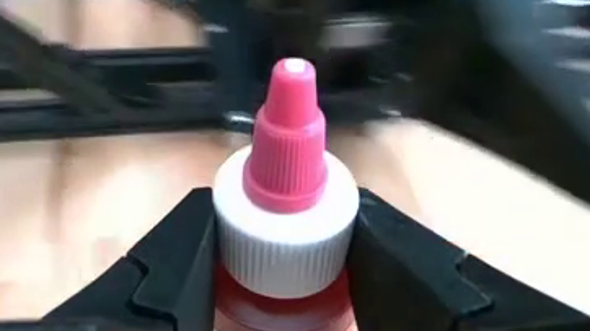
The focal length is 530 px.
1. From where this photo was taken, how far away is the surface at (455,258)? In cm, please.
7.8 centimeters.
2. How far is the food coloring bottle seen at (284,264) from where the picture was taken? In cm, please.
9.2 centimeters.
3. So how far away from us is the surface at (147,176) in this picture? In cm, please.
32.8 centimeters.
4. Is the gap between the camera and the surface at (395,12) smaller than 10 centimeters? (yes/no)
No.
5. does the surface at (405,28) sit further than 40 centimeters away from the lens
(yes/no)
No.
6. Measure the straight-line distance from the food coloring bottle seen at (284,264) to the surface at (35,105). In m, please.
0.292 meters.
